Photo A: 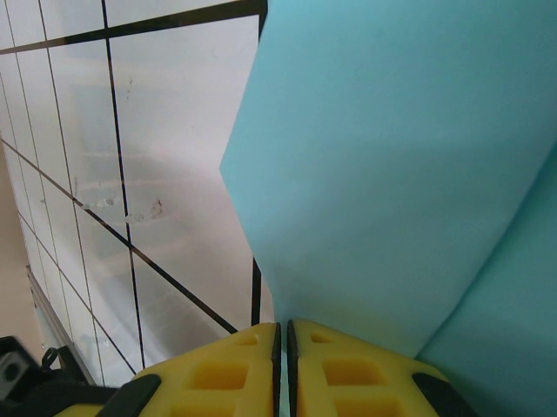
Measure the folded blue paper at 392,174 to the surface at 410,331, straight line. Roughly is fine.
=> 32 mm.
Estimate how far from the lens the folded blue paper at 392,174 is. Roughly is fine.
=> 65 mm.
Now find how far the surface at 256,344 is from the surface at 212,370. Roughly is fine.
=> 11 mm.
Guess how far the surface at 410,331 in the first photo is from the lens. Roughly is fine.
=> 69 mm.
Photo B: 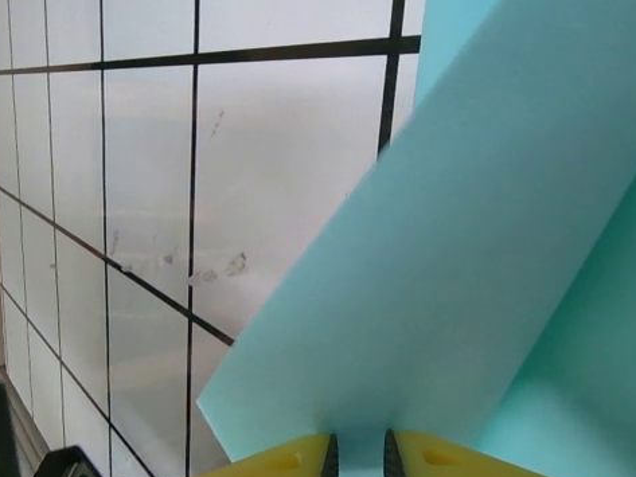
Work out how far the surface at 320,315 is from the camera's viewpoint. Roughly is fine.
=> 100 mm.
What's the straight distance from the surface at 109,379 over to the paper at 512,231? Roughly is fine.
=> 286 mm.
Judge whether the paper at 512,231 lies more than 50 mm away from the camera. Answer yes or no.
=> Yes.
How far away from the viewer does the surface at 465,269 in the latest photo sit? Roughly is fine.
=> 88 mm.
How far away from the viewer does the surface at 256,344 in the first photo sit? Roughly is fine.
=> 75 mm.
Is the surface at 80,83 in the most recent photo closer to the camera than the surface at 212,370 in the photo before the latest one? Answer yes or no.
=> No.
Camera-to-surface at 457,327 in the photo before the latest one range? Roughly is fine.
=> 63 mm.
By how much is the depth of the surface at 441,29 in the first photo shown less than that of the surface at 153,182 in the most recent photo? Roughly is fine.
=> 185 mm.
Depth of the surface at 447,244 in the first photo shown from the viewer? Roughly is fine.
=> 60 mm.
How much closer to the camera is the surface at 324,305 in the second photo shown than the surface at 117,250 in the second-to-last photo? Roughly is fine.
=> 97 mm.
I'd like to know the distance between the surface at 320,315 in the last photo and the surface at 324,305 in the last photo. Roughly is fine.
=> 2 mm.
